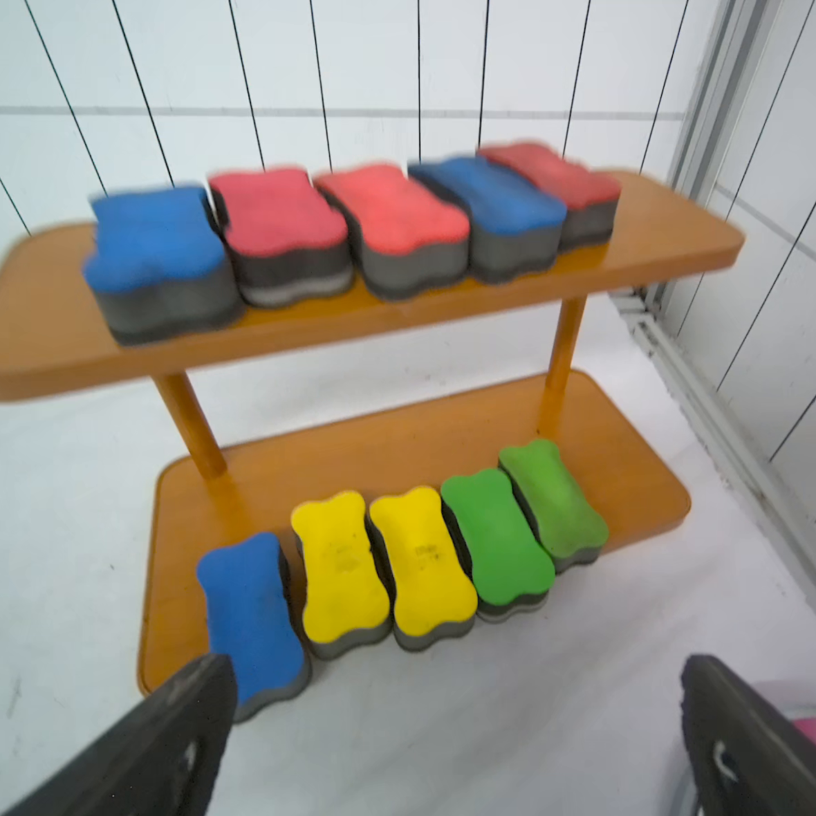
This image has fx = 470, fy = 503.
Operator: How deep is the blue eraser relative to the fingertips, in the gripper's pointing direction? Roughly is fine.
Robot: 8 centimetres
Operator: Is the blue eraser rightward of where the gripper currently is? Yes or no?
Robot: No
